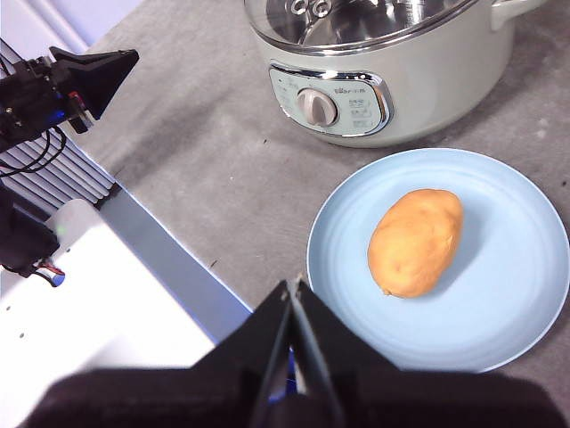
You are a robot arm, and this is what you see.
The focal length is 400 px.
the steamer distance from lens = 330 mm.
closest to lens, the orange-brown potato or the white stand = The orange-brown potato.
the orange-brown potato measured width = 60 mm.
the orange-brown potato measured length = 92 mm.
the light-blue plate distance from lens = 303 mm.
